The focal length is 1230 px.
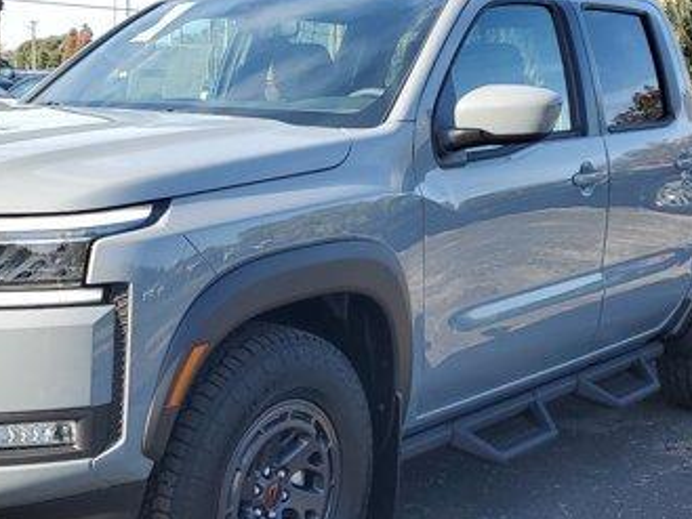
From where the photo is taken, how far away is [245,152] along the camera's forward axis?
3267 mm

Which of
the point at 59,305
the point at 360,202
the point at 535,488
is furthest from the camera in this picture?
the point at 535,488

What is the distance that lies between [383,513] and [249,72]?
1.53 metres

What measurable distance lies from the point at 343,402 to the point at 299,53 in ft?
4.25

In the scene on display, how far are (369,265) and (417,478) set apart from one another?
1764mm

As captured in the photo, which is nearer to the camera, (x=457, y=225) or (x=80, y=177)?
(x=80, y=177)

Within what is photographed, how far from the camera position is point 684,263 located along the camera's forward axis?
217 inches

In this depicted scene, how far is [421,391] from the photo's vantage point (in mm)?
3907

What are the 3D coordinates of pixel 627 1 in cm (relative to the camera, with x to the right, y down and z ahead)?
(119, -109, 541)

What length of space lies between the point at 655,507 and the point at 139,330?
8.96ft

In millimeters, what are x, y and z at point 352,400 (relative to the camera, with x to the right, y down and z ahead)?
(18, 406, 3537)

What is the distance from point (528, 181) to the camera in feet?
13.9

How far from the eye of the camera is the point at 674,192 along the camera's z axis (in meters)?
5.29

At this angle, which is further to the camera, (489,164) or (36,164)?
(489,164)

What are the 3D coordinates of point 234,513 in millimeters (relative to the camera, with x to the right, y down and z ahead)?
(-297, 680, 3244)

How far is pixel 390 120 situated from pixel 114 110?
98 cm

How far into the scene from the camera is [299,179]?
132 inches

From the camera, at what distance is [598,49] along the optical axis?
505 centimetres

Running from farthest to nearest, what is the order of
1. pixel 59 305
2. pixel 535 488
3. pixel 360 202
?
pixel 535 488, pixel 360 202, pixel 59 305

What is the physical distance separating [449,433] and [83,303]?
1753 millimetres

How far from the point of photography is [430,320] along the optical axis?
3832mm

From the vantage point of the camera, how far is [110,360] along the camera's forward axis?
9.14ft

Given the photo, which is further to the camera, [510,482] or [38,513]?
[510,482]
